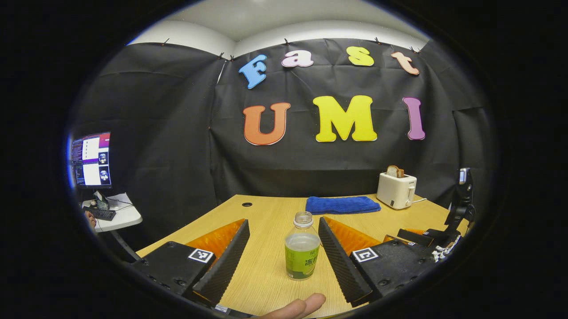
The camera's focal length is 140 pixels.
For this image, is the camera closer to the tabletop at <266, 222> or not, when compared with the spot at <365, 118>?
[A] Yes
[B] No
Answer: A
how far between the spot at <248, 72> and the spot at <233, 108>
[A] 13 inches
[B] 7 inches
Answer: A
In three-dimensional space, how far apart are the spot at <372, 173> and the tabletop at <266, 222>?
[A] 23 inches
[B] 44 inches
Answer: A
